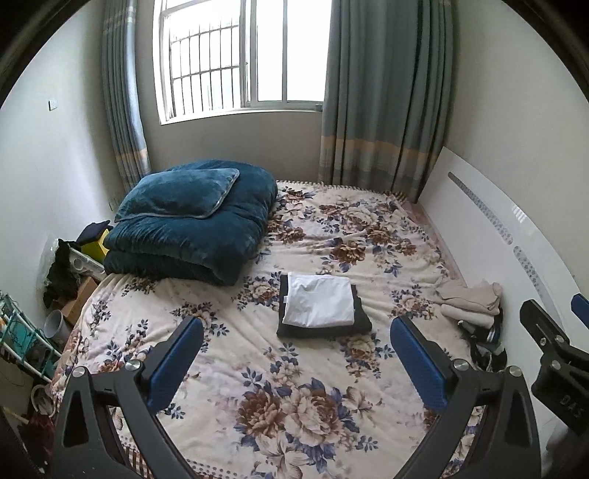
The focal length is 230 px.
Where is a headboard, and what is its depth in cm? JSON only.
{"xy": [491, 240], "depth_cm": 76.9}
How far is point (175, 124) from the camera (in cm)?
144.4
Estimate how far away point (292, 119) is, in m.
1.399
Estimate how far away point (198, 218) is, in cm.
84.6
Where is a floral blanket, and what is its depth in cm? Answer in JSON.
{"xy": [264, 406], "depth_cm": 52.9}
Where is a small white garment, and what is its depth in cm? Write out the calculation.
Position in the image: (317, 300)
Opposite edges: (284, 299), (353, 303)
Size in the image = sqrt((353 - 284)^2 + (303 - 299)^2) = 69 px
Real size: about 23.0 cm
Depth = focal length * real size / size in the image = 230 * 23.0 / 69 = 76.7 cm
